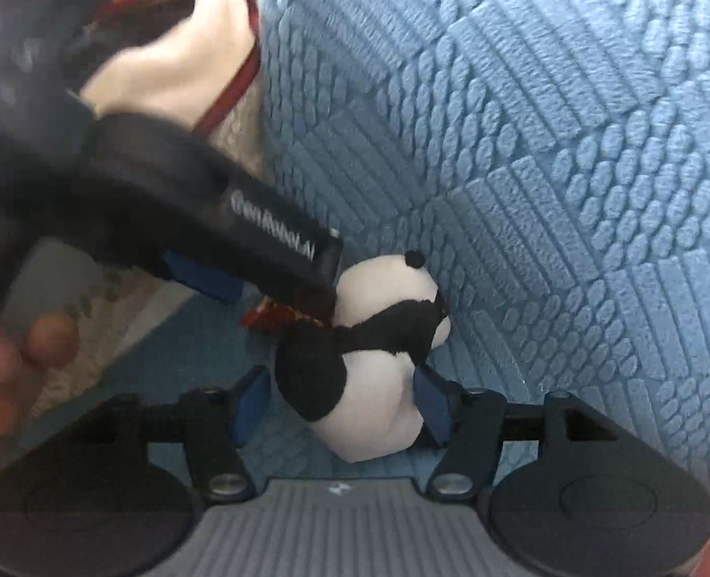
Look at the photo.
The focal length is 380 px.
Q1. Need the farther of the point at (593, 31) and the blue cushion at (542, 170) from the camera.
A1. the blue cushion at (542, 170)

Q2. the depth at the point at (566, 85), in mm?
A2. 113 mm

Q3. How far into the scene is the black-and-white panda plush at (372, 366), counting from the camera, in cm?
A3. 15.7 cm

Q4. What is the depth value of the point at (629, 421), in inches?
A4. 6.2 in

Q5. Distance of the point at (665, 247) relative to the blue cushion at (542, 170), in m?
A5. 0.062 m

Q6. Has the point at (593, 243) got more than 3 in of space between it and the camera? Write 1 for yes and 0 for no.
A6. 1

